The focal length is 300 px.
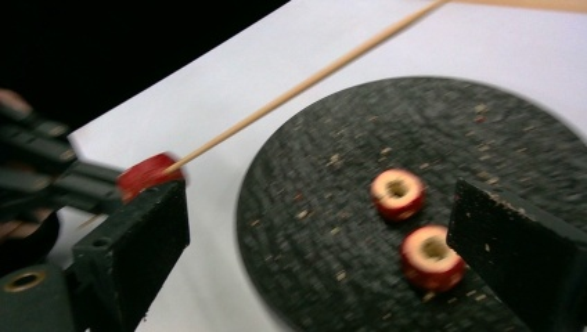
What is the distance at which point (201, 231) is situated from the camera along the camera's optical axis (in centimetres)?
24.1

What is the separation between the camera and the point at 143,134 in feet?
1.23

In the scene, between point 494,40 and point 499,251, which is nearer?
point 499,251

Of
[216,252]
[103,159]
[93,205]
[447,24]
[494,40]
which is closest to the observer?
[93,205]

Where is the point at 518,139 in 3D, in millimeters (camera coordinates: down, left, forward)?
(-16, -137, 182)

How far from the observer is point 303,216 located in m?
0.20

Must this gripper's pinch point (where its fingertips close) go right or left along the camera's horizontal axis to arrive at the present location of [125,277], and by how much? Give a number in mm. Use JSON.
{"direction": "left", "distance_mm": 44}

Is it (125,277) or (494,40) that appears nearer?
(125,277)

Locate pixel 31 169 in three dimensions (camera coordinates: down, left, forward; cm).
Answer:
(0.2, 15.6, 17.8)

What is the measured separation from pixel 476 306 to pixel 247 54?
401mm

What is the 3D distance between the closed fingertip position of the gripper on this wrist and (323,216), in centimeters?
9.2

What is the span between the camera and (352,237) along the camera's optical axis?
7.23 inches

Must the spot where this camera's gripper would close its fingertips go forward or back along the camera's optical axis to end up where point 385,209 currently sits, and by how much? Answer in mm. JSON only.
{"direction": "forward", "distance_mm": 62}

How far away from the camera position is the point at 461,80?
22.3 centimetres

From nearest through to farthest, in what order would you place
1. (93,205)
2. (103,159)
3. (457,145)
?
(93,205) → (457,145) → (103,159)

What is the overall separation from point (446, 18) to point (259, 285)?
1.099ft

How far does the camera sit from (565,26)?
257mm

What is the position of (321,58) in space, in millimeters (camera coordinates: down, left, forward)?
(-127, -34, 357)

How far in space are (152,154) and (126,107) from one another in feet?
0.52

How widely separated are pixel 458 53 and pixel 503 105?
109mm

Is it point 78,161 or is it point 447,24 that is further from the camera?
point 447,24

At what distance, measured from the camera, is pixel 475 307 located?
0.446ft

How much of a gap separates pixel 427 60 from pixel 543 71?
0.09 meters

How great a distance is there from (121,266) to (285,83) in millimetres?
309

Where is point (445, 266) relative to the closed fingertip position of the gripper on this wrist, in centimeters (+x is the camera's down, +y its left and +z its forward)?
(3.9, -6.0, 2.3)

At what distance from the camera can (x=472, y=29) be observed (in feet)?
0.98

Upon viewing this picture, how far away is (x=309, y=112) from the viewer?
0.847ft
